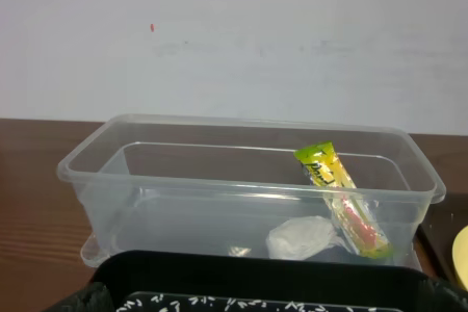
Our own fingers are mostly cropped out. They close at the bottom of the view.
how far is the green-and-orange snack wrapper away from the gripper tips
25.9 cm
